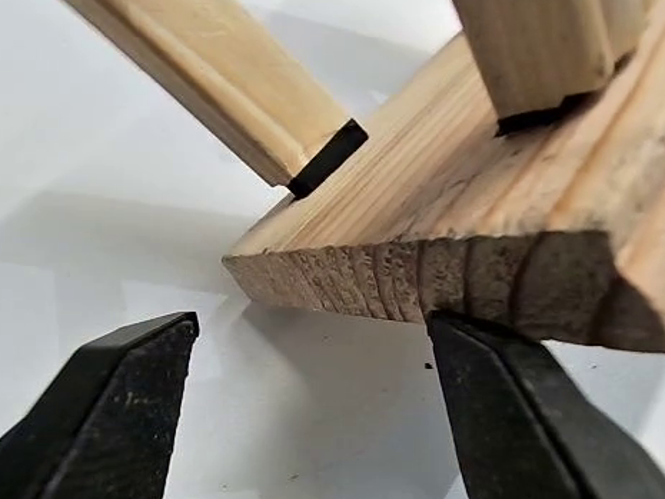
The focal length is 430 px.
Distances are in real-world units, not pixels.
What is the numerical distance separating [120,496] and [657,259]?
8.5cm

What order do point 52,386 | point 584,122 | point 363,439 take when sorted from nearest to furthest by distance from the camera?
point 52,386, point 584,122, point 363,439

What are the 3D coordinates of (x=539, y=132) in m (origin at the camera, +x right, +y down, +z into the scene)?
(0.038, -0.022, 0.087)

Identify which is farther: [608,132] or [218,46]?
[218,46]

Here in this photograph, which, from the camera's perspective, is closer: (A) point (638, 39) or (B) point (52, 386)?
(B) point (52, 386)

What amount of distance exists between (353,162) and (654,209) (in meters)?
0.096

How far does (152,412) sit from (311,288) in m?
0.059

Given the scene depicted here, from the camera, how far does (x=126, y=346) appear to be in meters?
0.069

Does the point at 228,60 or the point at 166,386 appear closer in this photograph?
the point at 166,386

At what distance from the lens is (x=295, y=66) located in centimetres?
17.0

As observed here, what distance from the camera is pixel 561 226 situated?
6.5cm

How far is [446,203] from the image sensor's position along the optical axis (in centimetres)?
8.3

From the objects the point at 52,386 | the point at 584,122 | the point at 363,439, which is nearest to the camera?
the point at 52,386

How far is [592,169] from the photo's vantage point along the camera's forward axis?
0.234ft

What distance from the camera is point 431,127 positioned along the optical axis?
0.420ft

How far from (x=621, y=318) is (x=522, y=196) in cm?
2.3

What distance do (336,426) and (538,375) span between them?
0.343 feet

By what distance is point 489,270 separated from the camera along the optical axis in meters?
0.074

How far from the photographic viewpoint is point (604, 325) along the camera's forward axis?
0.226 ft

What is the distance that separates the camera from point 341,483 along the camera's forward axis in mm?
142

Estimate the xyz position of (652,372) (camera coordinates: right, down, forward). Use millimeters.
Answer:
(119, 46, 168)

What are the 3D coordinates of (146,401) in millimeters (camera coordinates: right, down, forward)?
(-32, 26, 71)

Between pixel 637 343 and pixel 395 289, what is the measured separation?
1.66 inches
